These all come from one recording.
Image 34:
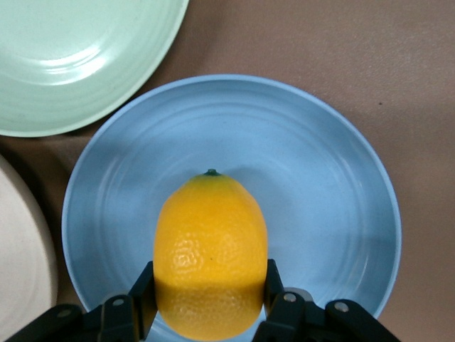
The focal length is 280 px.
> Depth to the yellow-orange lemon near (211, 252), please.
around 0.119 m
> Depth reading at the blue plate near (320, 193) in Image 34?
around 0.161 m
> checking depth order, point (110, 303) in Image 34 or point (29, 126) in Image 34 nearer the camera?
point (110, 303) in Image 34
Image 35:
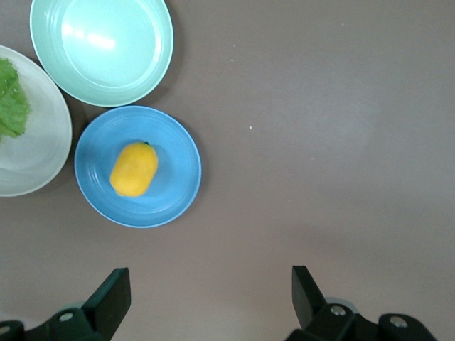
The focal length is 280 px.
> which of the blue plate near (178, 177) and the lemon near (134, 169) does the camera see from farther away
the blue plate
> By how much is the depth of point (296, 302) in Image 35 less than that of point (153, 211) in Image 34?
0.034 m
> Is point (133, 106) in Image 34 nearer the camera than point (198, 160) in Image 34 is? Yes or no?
yes
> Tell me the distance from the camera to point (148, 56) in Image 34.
around 0.140 m
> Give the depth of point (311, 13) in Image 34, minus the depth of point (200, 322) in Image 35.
-0.381 m
